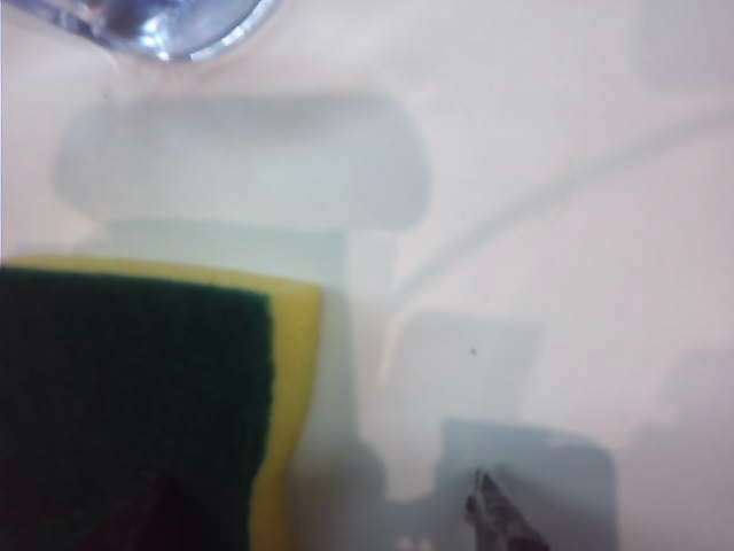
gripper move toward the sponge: Left 0.03 meters / up 0.02 meters / forward 0.01 meters.
